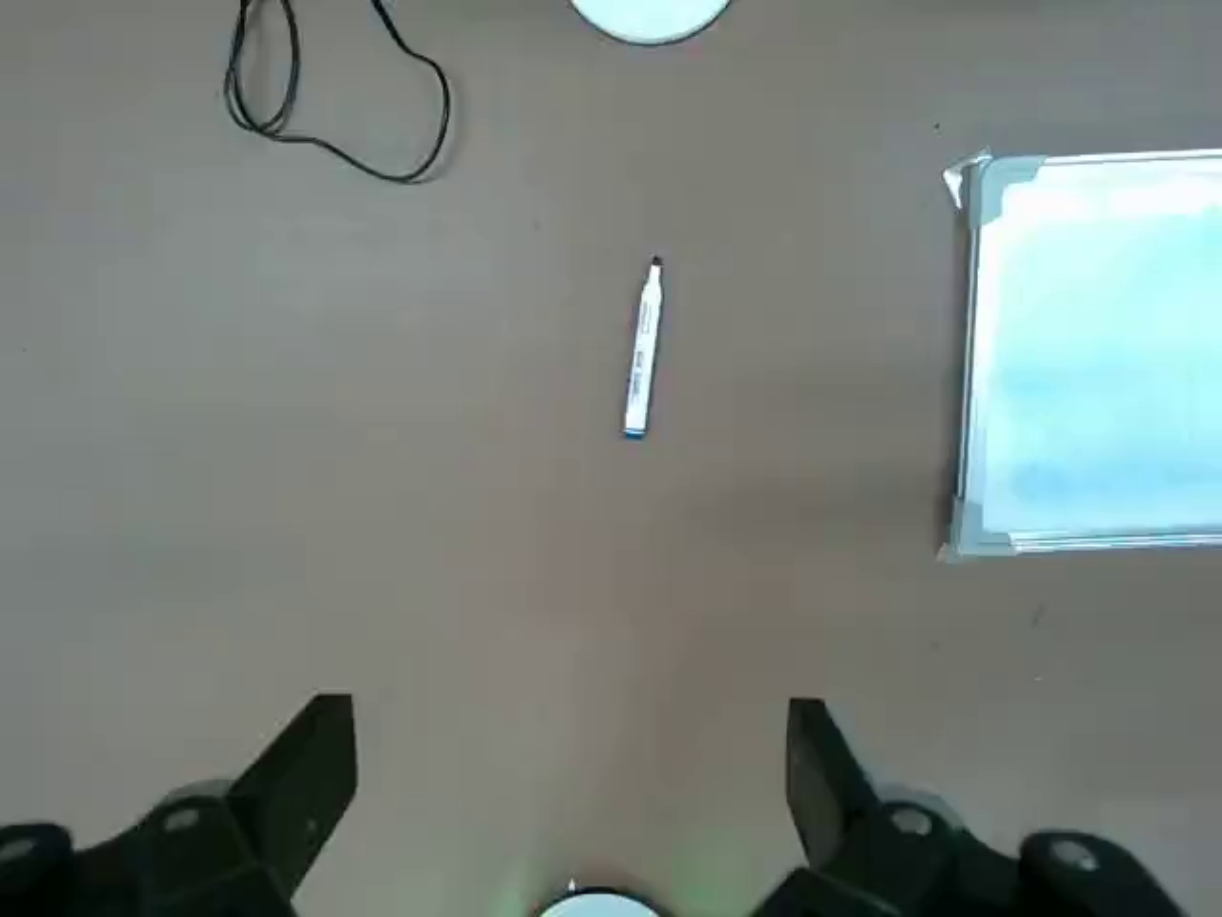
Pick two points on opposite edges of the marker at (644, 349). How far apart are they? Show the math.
True size ≈ 13.8 cm
Opposite edges: (633, 438), (656, 256)
Apparent size = √((656 - 633)² + (438 - 256)²) = 183 px
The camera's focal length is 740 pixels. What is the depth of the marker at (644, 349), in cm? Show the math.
Distance from the camera = focal length · true size / apparent size = 740 · 13.8 / 183 = 55.8 cm
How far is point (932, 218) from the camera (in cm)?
54.6
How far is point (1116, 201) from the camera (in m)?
0.534
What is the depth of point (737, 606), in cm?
61.1
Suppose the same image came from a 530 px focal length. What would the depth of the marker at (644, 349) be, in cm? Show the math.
Distance from the camera = focal length · true size / apparent size = 530 · 13.8 / 183 = 40.0 cm
